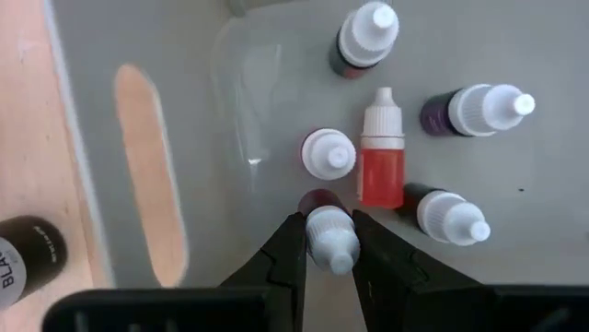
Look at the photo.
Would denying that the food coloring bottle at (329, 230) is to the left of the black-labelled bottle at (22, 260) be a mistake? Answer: no
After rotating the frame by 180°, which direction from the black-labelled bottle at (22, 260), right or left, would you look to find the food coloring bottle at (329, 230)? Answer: left
